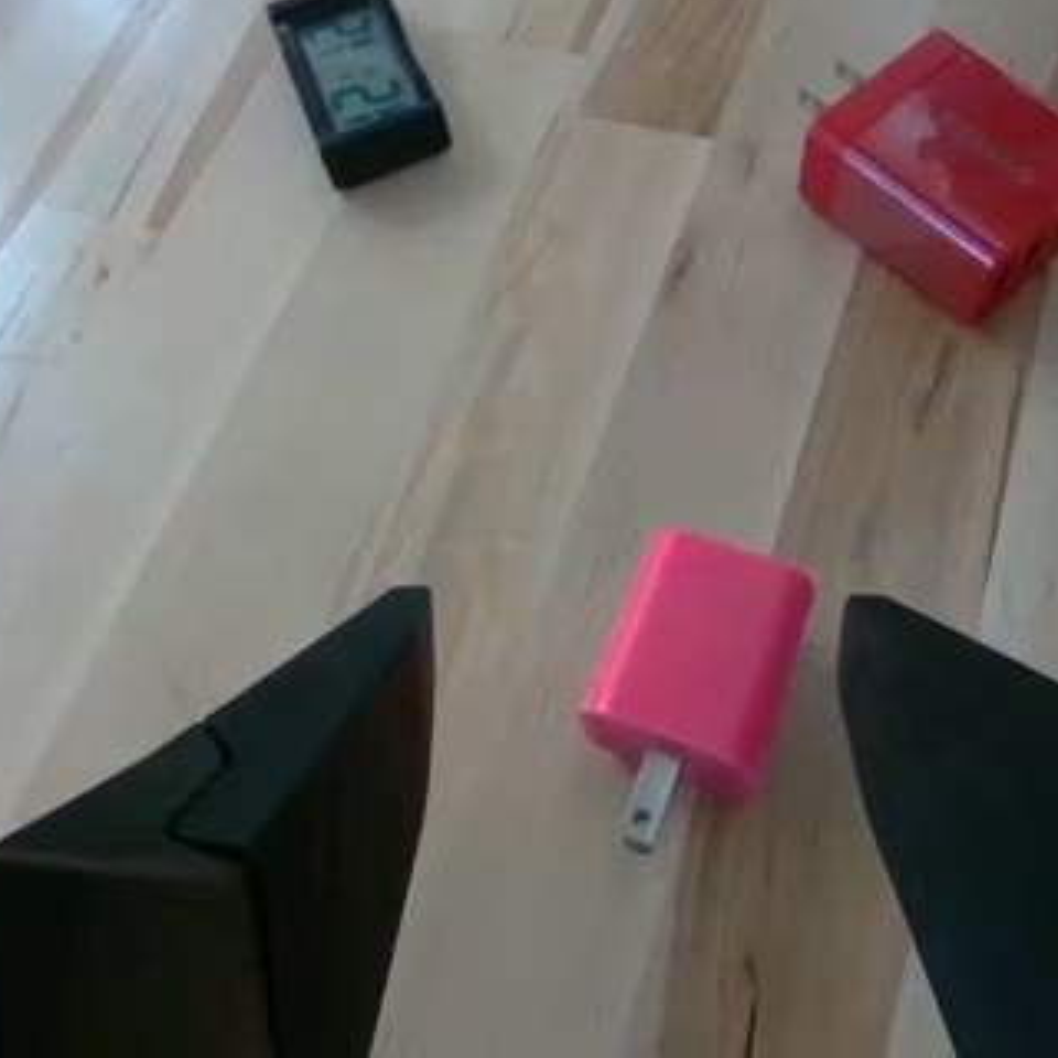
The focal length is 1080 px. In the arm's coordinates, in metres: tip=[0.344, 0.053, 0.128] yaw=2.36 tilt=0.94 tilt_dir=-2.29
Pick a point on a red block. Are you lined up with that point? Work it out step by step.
Red block: pixel (967, 166)
Spot straight below the gripper: (645, 903)
Gap right in the picture ≈ 0.080 m
Gap up in the picture ≈ 0.145 m
Picture right, in the arm's axes = (cos(yaw), sin(yaw)) = (cos(2.36), sin(2.36)) = (-0.710, 0.704)
Picture up, in the arm's axes = (-sin(yaw), cos(yaw)) = (-0.704, -0.710)
Move = gap right × picture right + gap up × picture up = 0.080 × (-0.710, 0.704) + 0.145 × (-0.704, -0.710) = (-0.159, -0.047) m
Goal = tip + move = (0.344, 0.053) + (-0.159, -0.047) = (0.185, 0.006) m
Length of the move = √((-0.159)² + (-0.047)²) = 0.166 m
Lined up (within 0.02 m)? 0.166 ≥ 0.02, so no
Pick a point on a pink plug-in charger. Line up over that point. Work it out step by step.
Pink plug-in charger: pixel (699, 672)
Spot straight below the gripper: (645, 903)
Gap right in the picture ≈ 0.011 m
Gap up in the picture ≈ 0.031 m
Picture right, in the arm's axes = (cos(yaw), sin(yaw)) = (cos(2.36), sin(2.36)) = (-0.710, 0.704)
Picture up, in the arm's axes = (-sin(yaw), cos(yaw)) = (-0.704, -0.710)
Move = gap right × picture right + gap up × picture up = 0.011 × (-0.710, 0.704) + 0.031 × (-0.704, -0.710) = (-0.030, -0.014) m
Goal = tip + move = (0.344, 0.053) + (-0.030, -0.014) = (0.314, 0.039) m
Length of the move = √((-0.030)² + (-0.014)²) = 0.033 m
Lined up before the move (within 0.02 m)? 0.033 ≥ 0.02, so no
